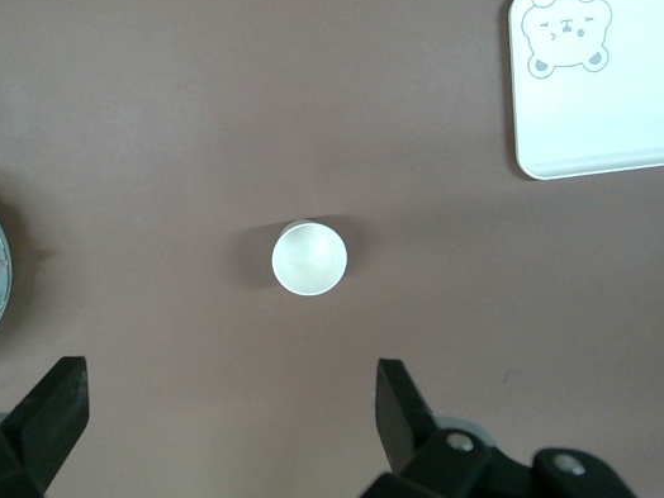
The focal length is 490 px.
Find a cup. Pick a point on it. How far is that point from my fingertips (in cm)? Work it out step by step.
Where the fingertips would meet: at (231, 385), depth ≈ 16.4 cm
Cup: at (311, 257), depth ≈ 53.6 cm
Ahead = object depth - fingertip depth = 53.6 - 16.4 = 37.2 cm
Right of the fingertips ≈ 6.3 cm
Down from the fingertips ≈ 0.1 cm
Straight-line distance = √(ahead² + right² + down²) = √(37.2² + 6.3² + 0.1²) = 37.7 cm
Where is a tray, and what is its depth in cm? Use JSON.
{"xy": [586, 36], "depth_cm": 55.7}
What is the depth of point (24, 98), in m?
0.568
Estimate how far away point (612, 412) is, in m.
0.617
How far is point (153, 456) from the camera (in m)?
0.627
